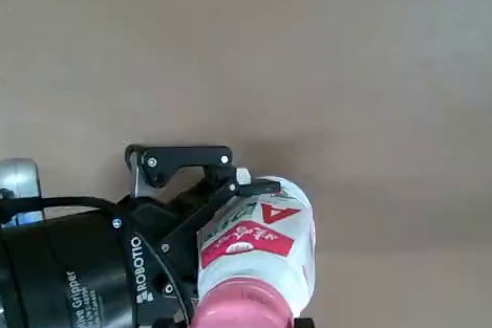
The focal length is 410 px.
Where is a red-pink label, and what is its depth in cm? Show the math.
Location: (248, 236)
Edges: (207, 246), (286, 236)
Apparent span = sqrt((286 - 207)^2 + (246 - 236)^2) = 80 px
Real span: about 4.1 cm
Distance from the camera = focal length * real span / apparent span = 410 * 4.1 / 80 = 21.0 cm
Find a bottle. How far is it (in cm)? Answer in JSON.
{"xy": [256, 276], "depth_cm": 17.4}
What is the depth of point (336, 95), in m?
0.32
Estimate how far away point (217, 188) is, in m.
0.26
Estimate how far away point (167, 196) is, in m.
0.34
